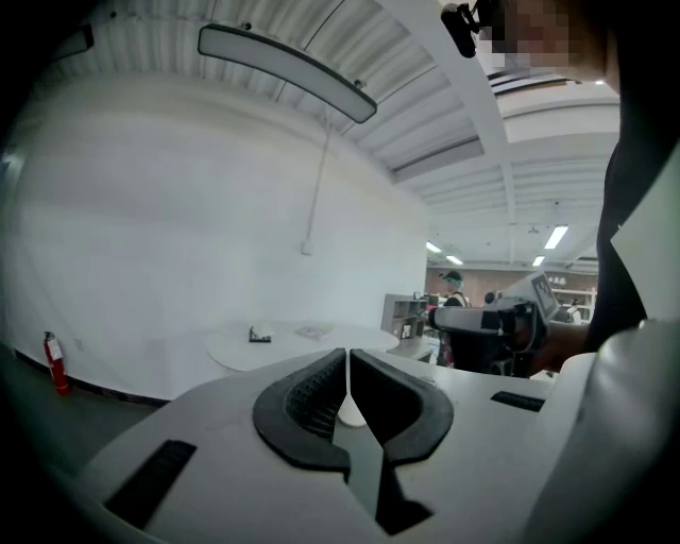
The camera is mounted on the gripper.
What's nearer the camera in this picture, the table at [296, 342] or the spot at [387, 197]?
=> Looking at the table at [296, 342] and the spot at [387, 197], the camera sits closer to the table at [296, 342].
Work out how far the spot at [311, 247] is from the camera's viewpoint. (Unit: meters)
=> Judging by eye, the spot at [311, 247] is 1.24 m from the camera.
I need to know which of the spot at [387, 326] and the spot at [223, 190] is farther from the camera.
=> Between the spot at [387, 326] and the spot at [223, 190], the one lying at greater depth is the spot at [387, 326].
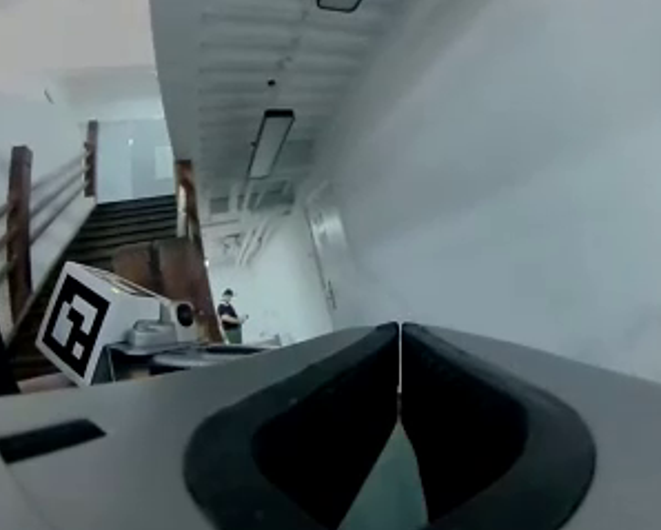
What's nearer the camera in this picture, the spot at [342, 291] or the spot at [553, 52]?
=> Looking at the spot at [342, 291] and the spot at [553, 52], the camera sits closer to the spot at [553, 52].
Work out how far the spot at [258, 98] is from the camera's viewpoint. (Unit: meters)
=> Judging by eye, the spot at [258, 98] is 2.58 m from the camera.
I need to know which of the spot at [595, 29] and the spot at [460, 118] is farther from the camera.
=> Between the spot at [595, 29] and the spot at [460, 118], the one lying at greater depth is the spot at [460, 118].
